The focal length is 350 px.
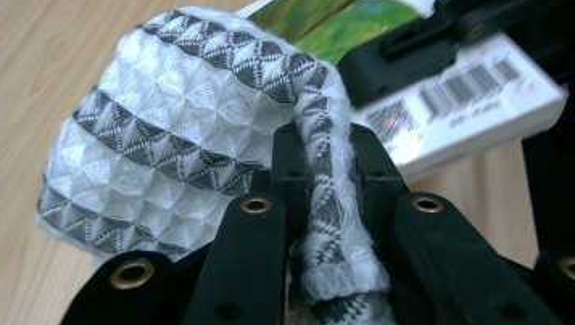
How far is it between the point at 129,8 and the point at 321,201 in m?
0.36

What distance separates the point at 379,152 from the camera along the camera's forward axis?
9.4 cm

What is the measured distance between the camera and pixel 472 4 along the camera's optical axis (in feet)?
0.36

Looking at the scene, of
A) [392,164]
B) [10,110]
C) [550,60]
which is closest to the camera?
[392,164]

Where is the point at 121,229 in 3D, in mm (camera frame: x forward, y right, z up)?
(144, -68, -27)

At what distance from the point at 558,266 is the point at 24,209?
0.31m

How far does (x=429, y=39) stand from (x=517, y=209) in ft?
0.64

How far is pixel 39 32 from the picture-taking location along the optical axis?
339 millimetres

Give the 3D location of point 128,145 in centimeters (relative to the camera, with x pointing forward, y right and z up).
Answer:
(13.5, -6.1, 0.6)

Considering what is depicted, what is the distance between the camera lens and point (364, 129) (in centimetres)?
11.0

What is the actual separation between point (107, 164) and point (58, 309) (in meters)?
0.14

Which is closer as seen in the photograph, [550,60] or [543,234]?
[550,60]

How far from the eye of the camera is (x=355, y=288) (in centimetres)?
7.1

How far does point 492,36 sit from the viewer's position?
11.7cm

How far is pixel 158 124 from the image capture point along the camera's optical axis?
0.13m

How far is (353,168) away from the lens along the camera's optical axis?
92mm

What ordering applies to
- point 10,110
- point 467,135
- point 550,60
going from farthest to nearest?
point 10,110, point 550,60, point 467,135

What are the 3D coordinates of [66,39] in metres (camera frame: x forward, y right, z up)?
(0.335, -0.209, 0.117)

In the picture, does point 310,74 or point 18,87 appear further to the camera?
point 18,87

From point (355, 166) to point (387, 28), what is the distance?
8.1 centimetres

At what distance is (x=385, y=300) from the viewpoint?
7.3cm

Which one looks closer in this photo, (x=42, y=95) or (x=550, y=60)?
(x=550, y=60)

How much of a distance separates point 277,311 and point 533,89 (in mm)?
104
